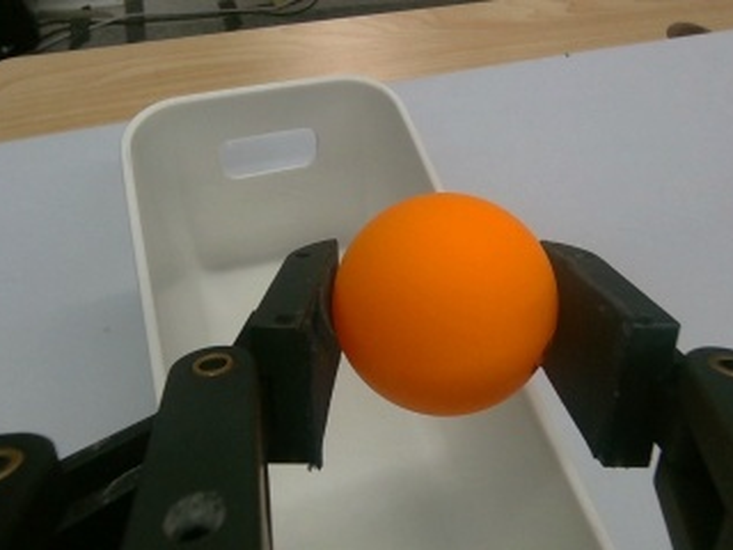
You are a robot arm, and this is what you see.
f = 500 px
how far apart the surface at (124, 30) and the white bin @ (280, 108)
Round it.
167 cm.

Calculate the distance from the surface at (585, 150) to the surface at (454, 115). Round it.
9 cm.

Which is further into the scene, the white bin @ (280, 108) or the surface at (454, 115)?
The surface at (454, 115).

Say whether the surface at (124, 30) sits closer to the lens than the surface at (518, 454) does. Yes or no?
No.

Can you tell how far the surface at (239, 195) is from the camera? Round it.
22 cm.

Estimate, in the real 3D scene, the distance from the surface at (8, 33) to the surface at (239, 195). Round it.
169 cm.

Guess how far the surface at (585, 150) is from the lens. Round it.
32 cm.

Camera distance of the surface at (8, 33)? Round it.
145 cm.

